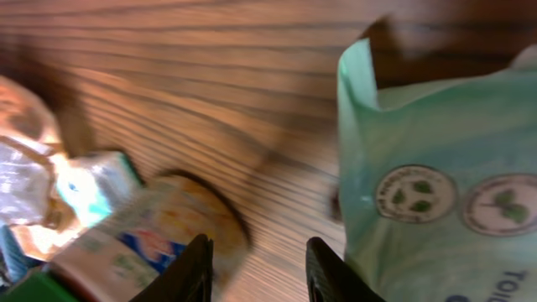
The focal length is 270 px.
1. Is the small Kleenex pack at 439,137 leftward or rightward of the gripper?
right
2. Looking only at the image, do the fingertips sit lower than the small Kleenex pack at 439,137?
yes
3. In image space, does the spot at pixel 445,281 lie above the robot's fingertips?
no
